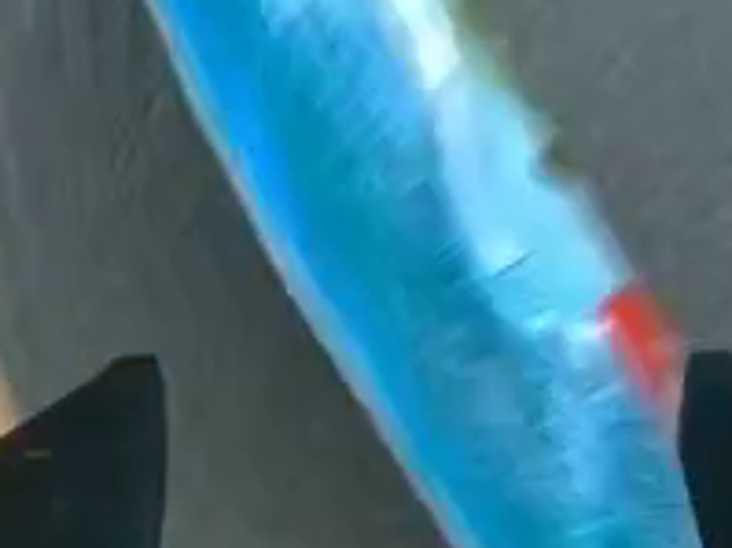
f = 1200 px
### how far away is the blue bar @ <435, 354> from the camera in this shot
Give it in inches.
Looks like 5.5 in.

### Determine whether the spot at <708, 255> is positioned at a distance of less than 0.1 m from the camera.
No

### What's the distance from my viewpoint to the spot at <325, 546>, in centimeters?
Maybe 15.6 cm.

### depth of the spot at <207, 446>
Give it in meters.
The depth is 0.156 m.

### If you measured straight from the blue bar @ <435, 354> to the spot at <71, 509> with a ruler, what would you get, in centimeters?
Just about 6.7 cm.

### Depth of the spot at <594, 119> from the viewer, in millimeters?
Its depth is about 154 mm.

